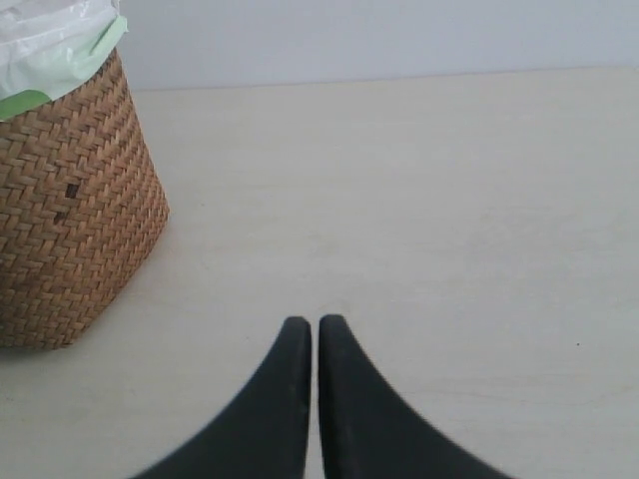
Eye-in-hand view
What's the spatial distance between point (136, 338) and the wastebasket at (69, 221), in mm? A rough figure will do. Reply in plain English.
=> My estimate is 95 millimeters.
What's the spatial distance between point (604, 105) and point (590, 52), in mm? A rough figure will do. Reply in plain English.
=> My estimate is 106 millimeters.
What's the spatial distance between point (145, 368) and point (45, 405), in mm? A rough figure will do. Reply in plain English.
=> My estimate is 60 millimeters.
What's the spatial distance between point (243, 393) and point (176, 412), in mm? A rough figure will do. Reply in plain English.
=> My estimate is 240 millimeters.
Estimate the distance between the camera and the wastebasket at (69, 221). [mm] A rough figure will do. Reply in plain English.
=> About 294 millimeters from the camera.
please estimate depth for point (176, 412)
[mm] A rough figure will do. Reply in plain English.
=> 293 millimeters or so.
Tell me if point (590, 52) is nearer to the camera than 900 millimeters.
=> yes
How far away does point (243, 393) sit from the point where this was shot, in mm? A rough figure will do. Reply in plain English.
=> Maybe 81 millimeters.
